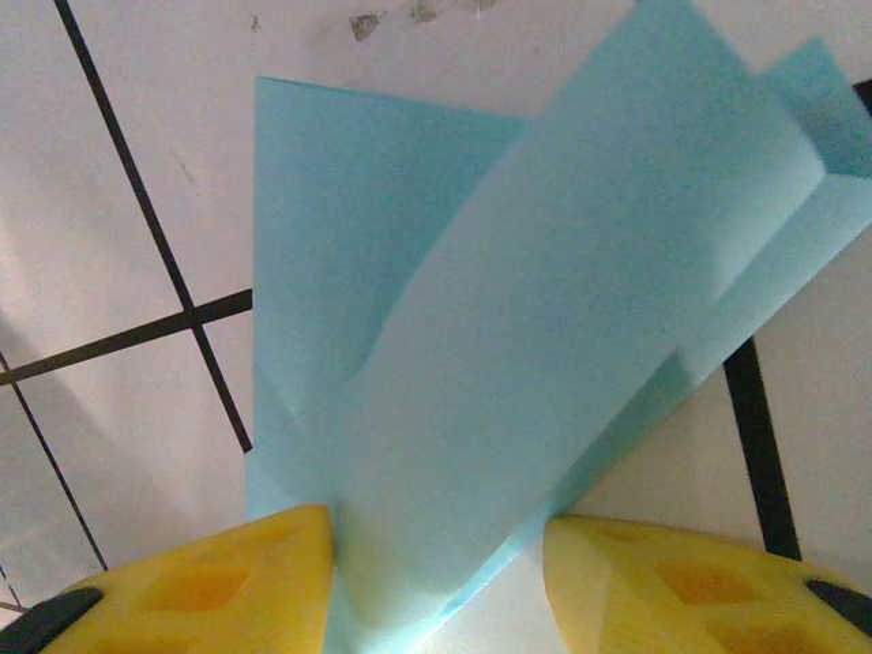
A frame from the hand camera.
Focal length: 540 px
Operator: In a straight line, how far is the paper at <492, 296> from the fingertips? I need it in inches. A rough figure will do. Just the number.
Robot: 2
